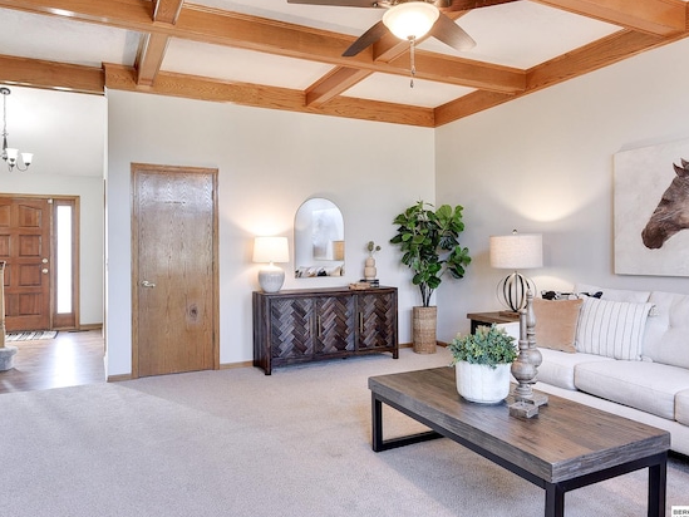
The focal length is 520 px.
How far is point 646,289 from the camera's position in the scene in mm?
3752

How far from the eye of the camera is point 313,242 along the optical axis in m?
5.58

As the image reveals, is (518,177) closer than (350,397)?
No

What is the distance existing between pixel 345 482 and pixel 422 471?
1.37 ft

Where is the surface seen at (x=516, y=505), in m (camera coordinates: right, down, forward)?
(0.78, 1.11, 2.33)

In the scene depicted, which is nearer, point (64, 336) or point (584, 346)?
point (584, 346)

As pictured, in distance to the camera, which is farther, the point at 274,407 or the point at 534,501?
the point at 274,407

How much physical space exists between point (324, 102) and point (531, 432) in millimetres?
4140

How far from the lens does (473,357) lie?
238 cm

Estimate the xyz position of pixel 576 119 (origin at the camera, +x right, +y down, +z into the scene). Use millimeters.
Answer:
(1952, -1165, 4340)

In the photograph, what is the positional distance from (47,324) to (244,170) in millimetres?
4748

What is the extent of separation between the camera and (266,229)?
5364 millimetres

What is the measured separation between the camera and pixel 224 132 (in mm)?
5163

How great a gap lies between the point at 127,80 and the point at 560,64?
3.80m

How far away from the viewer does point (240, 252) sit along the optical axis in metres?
5.25

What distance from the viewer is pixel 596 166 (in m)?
4.16

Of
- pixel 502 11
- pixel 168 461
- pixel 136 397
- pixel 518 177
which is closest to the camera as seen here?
pixel 168 461

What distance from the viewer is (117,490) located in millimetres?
2569

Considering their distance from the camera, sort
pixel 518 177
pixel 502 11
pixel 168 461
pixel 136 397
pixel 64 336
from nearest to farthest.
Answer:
pixel 168 461, pixel 502 11, pixel 136 397, pixel 518 177, pixel 64 336

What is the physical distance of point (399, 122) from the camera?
5.97 m

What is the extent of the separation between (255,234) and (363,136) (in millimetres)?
1654

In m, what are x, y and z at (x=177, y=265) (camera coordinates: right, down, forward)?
(-1.58, 0.07, 5.00)

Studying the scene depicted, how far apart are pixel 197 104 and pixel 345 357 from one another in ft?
9.47
